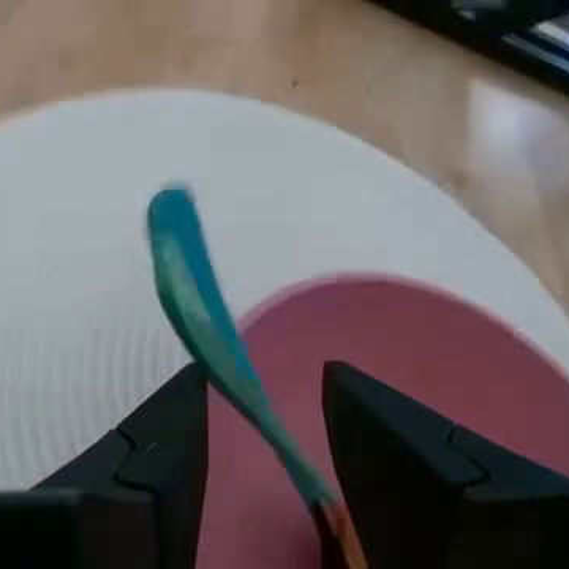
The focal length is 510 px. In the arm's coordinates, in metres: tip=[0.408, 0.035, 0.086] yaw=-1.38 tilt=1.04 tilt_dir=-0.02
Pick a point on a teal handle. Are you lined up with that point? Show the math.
Teal handle: pixel (198, 318)
Going straight down, the gripper lands at: (163, 492)
Offset right in the picture ≈ -0.018 m (as if seen from straight overhead; perspective puts the point's pixel right of the landing spot)
Offset up in the picture ≈ 0.006 m
Picture right, in the arm's axes = (cos(yaw), sin(yaw)) = (cos(-1.38), sin(-1.38)) = (0.190, -0.982)
Picture up, in the arm's axes = (-sin(yaw), cos(yaw)) = (0.982, 0.190)
Move = offset right × picture right + offset up × picture up = -0.018 × (0.190, -0.982) + 0.006 × (0.982, 0.190) = (0.002, 0.019) m
New position = tip + move = (0.408, 0.035) + (0.002, 0.019) = (0.410, 0.054) m
Distance to move = √(0.002² + 0.019²) = 0.019 m
Lined up (within 0.02 m)? 0.019 < 0.02, so yes
